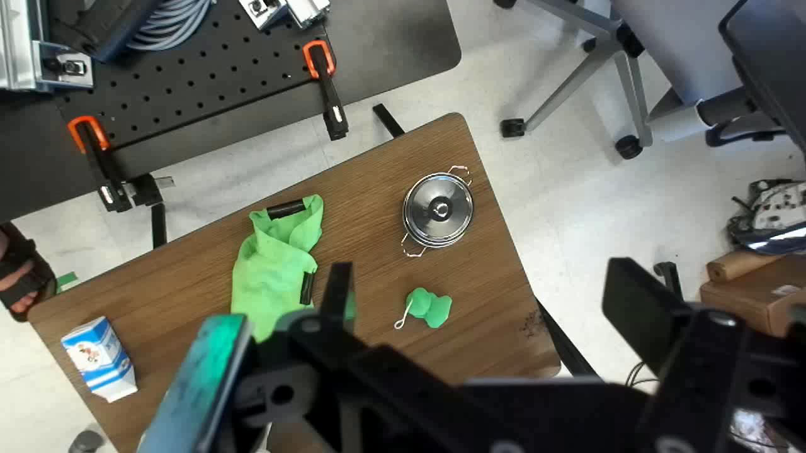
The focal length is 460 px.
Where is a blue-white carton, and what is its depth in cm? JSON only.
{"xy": [96, 358], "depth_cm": 57.8}
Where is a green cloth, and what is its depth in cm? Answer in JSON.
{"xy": [278, 260], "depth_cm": 58.6}
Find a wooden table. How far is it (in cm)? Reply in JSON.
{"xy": [379, 177], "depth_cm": 64.2}
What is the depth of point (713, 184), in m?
1.491
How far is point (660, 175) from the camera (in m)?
1.443
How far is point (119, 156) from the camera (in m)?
0.542
